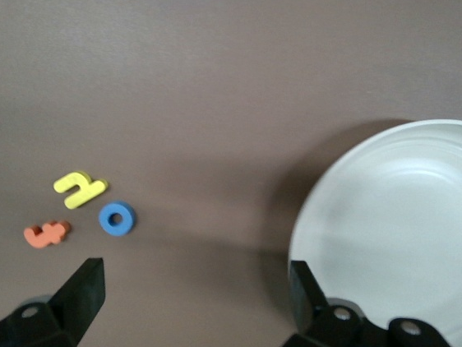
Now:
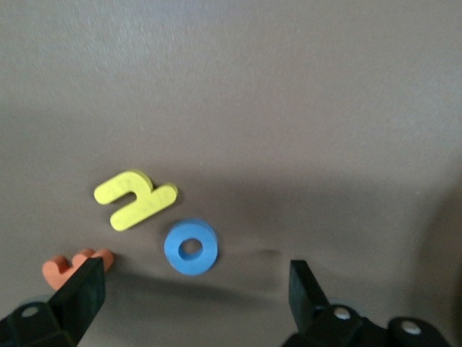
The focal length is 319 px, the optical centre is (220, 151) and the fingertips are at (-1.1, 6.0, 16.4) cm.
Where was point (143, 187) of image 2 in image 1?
[84, 181]
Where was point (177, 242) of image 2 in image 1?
[106, 215]
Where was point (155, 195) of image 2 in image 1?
[92, 187]
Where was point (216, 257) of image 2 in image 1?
[132, 224]
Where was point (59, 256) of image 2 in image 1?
[34, 225]
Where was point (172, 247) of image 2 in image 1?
[103, 218]
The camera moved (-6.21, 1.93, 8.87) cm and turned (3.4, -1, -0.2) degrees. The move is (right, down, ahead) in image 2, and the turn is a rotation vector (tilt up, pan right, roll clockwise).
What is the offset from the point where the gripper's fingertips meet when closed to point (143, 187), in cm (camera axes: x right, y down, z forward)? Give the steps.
Match in image 1: (84, 181)
Lens distortion: small
Corrected for the turn = (84, 181) rotated by (-3.4, 1, 0.2) degrees = (89, 199)
Disparity in x = 89 - 143 = -54 px
Pixels from centre = 89 - 220 = -131 px
Depth = (focal length * move right - pixels from centre * move ahead) / disparity = (319 * (-6.21) - (-131) * 8.87) / (-54) = (-1980.99 - (-1161.97)) / (-54) = -819.02 / (-54) = 15.2 cm
Right of the camera = (x - centre x) * depth / focal length = (143 - 220) * 15.2 / 319 = -3.7 cm
Down from the camera = (y - centre y) * depth / focal length = (187 - 151) * 15.2 / 319 = 1.7 cm
From the fingertips = (right, down, depth) - fingertips = (-3.7, 1.7, 15.2) - (-1.1, 6.0, 16.4) = (-2.6, -4.3, -1.2) cm
Would closing now pinch that exact spot? no
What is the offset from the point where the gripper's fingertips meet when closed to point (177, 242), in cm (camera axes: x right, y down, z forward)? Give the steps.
Match in image 1: (106, 215)
Lens distortion: small
Corrected for the turn = (106, 215) rotated by (-3.4, 1, 0.2) degrees = (110, 234)
Disparity in x = 110 - 177 = -67 px
Pixels from centre = 110 - 220 = -110 px
Depth = (focal length * move right - pixels from centre * move ahead) / disparity = (319 * (-6.21) - (-110) * 8.87) / (-67) = (-1980.99 - (-975.7)) / (-67) = -1005.29 / (-67) = 15.0 cm
Right of the camera = (x - centre x) * depth / focal length = (177 - 220) * 15.0 / 319 = -2.0 cm
Down from the camera = (y - centre y) * depth / focal length = (242 - 151) * 15.0 / 319 = 4.3 cm
From the fingertips = (right, down, depth) - fingertips = (-2.0, 4.3, 15.0) - (-1.1, 6.0, 16.4) = (-0.9, -1.7, -1.4) cm
Would closing now pinch that exact spot? no
